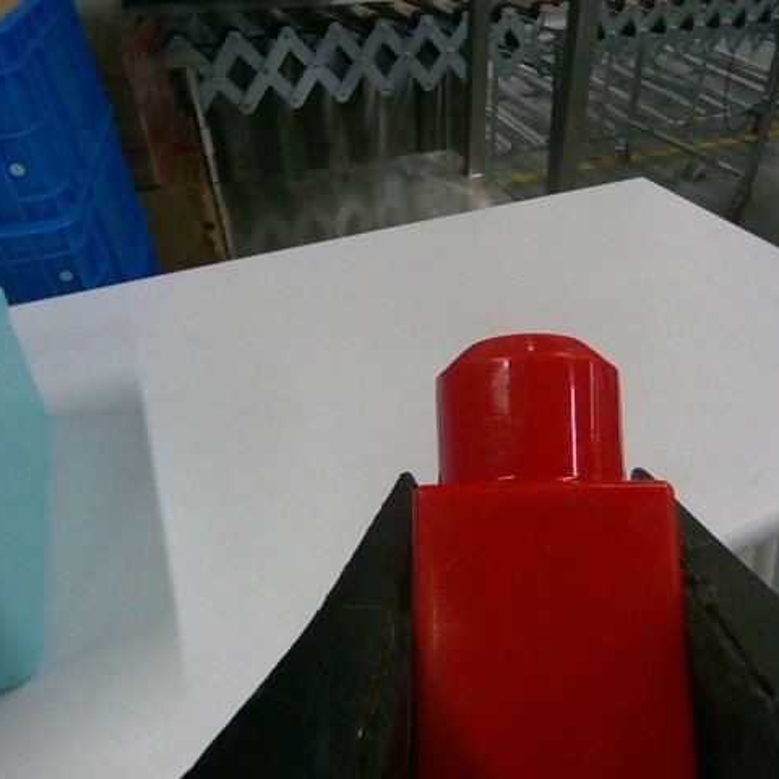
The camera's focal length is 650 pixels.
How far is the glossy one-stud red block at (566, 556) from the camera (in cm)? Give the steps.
Real size: about 3.1 cm
Edges: (413, 558), (678, 555)
Apparent size = sqrt((678 - 413)^2 + (558 - 555)^2) = 265 px
Distance = focal length * real size / apparent size = 650 * 3.1 / 265 = 7.6 cm
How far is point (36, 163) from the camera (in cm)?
58.3
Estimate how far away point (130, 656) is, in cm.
33.3
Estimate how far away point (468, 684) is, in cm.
7.2
